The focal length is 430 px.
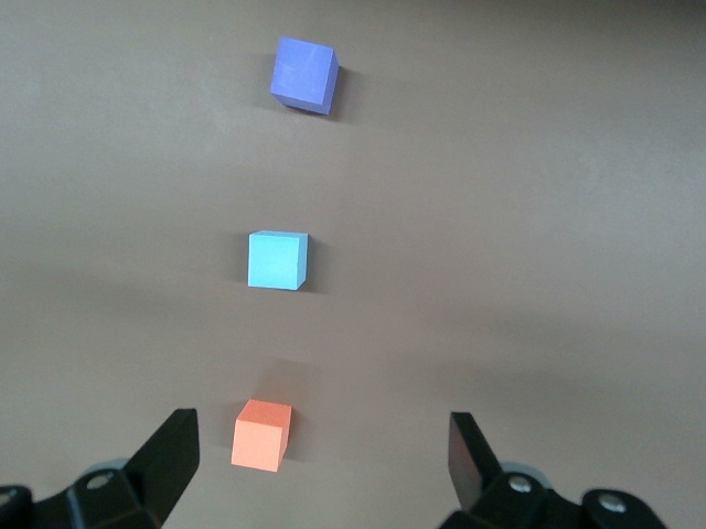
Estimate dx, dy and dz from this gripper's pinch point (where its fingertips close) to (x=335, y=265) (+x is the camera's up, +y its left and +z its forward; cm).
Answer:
(6.1, 1.5, 38.7)

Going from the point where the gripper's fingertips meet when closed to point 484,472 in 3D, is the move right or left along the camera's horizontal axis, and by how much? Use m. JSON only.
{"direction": "right", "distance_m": 0.046}

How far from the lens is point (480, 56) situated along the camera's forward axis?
1.640ft

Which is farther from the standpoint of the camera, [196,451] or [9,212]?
[9,212]

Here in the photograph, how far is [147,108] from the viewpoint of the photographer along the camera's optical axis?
0.529 metres

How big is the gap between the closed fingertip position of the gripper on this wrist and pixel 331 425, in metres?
0.455

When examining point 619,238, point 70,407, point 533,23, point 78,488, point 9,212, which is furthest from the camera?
point 70,407

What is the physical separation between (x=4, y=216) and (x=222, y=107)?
1.081ft

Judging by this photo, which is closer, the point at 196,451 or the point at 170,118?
the point at 196,451

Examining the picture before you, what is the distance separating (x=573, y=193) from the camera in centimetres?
52.0

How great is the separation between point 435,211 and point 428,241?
1.55 inches

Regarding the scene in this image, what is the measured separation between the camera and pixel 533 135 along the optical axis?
511mm

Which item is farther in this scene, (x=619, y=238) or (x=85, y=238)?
(x=85, y=238)

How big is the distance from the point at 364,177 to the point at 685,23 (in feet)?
1.324

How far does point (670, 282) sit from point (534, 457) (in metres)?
0.289

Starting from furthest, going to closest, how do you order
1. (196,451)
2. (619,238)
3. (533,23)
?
(619,238)
(533,23)
(196,451)

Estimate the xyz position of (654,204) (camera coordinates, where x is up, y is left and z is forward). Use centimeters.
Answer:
(7.6, -36.6, 51.7)

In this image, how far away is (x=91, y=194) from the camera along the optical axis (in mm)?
551

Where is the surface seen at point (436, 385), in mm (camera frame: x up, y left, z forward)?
(-159, -108, 570)

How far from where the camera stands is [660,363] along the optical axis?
1.801ft

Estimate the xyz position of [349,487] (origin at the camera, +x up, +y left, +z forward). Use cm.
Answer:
(-31.5, 0.9, 60.3)

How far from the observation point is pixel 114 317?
57.8 cm

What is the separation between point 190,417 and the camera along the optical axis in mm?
147

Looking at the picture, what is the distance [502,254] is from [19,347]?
670mm

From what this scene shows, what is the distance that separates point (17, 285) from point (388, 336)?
0.510m

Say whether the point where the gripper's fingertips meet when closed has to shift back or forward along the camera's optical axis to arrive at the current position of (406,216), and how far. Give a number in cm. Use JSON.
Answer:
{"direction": "forward", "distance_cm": 37.1}

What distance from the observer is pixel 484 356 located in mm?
560
